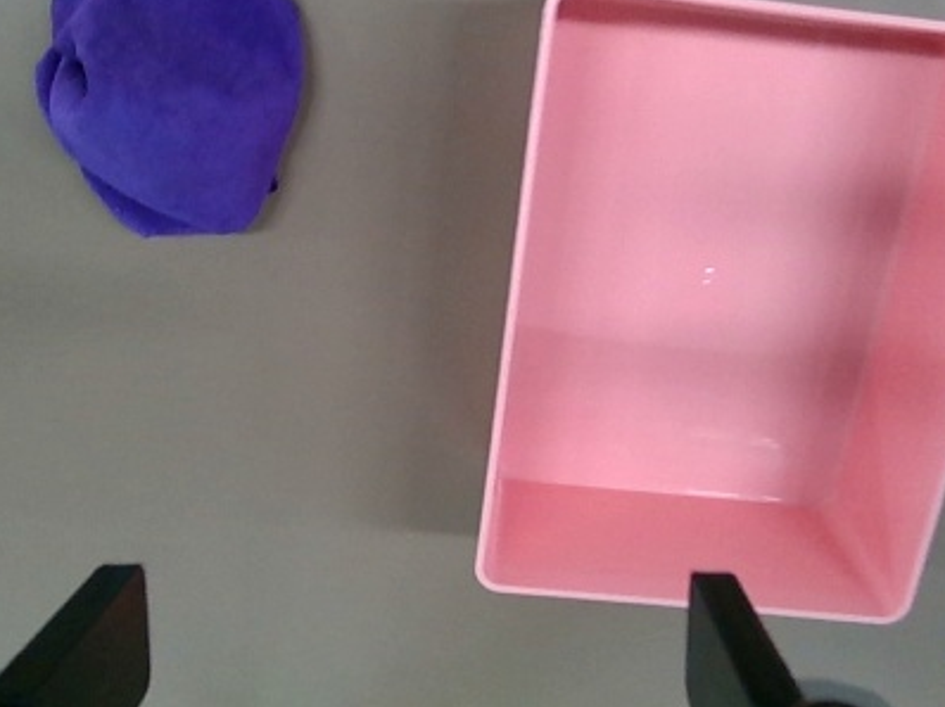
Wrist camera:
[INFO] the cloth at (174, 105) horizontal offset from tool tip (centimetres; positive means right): -14.4
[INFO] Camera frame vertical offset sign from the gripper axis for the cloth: up
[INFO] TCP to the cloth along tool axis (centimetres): 31.3
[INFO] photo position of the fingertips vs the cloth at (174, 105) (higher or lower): lower
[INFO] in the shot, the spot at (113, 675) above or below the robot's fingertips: below
